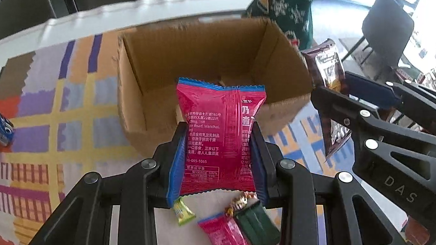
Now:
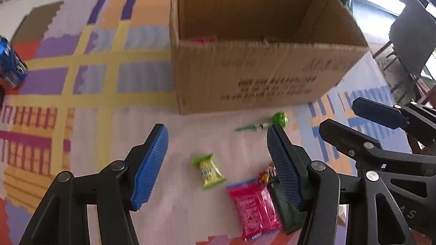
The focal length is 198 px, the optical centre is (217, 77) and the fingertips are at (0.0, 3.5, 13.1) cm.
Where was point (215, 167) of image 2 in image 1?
[186, 206]
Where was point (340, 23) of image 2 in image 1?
[289, 67]
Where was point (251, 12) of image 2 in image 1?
[203, 60]
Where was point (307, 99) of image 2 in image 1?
[266, 135]
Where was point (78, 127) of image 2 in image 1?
[68, 181]
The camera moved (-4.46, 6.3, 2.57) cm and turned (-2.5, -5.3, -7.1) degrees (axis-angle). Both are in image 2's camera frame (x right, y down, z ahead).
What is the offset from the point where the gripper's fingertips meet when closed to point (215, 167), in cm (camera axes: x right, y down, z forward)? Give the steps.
Match in image 1: (186, 206)
Lens distortion: too large to triangulate
Depth ≈ 23.3 cm
Right of the camera ≈ -0.2 cm
Down from the camera ≈ 11.5 cm
Offset = (right, down, depth) - fingertips = (-0.2, 11.5, 23.3) - (0.0, 3.5, 13.1) = (-0.2, 8.0, 10.2) cm
Between the fingers? no
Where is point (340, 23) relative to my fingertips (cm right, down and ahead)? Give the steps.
Match in image 1: (289, 67)
Lens distortion: too large to triangulate
Depth ≈ 24.1 cm
Right of the camera ≈ 18.0 cm
Down from the camera ≈ -7.8 cm
Offset = (right, down, depth) - fingertips = (18.0, -7.8, 24.1) - (0.0, 3.5, 13.1) = (18.0, -11.3, 11.0) cm
Between the fingers? no
